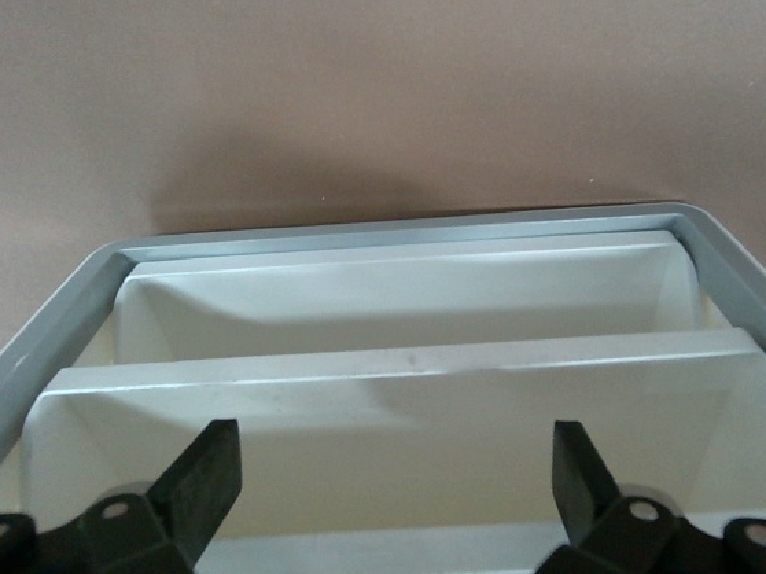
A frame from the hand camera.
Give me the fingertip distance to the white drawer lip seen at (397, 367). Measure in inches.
1.1 in
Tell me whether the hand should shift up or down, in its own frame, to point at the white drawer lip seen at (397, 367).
up
